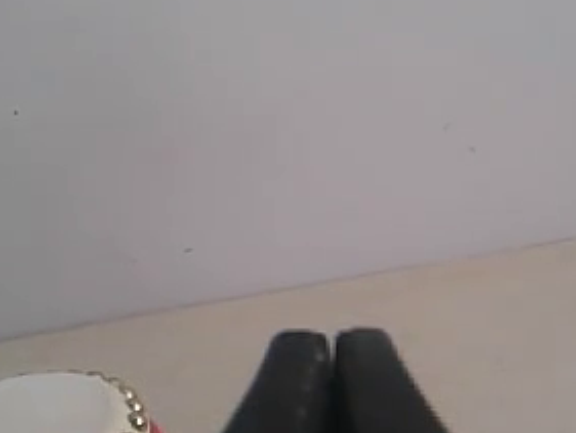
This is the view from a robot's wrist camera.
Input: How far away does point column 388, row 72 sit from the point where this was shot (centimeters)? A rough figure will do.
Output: I'd say 64 centimeters.
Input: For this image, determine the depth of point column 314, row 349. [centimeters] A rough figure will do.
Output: 11 centimeters, roughly.
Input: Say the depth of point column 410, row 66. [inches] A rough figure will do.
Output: Point column 410, row 66 sits about 25 inches away.
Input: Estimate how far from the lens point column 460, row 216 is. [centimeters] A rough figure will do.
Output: 69 centimeters from the camera.
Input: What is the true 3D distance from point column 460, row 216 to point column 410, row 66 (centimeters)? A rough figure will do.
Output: Best guess: 11 centimeters.
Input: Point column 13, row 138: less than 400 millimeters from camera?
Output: nope
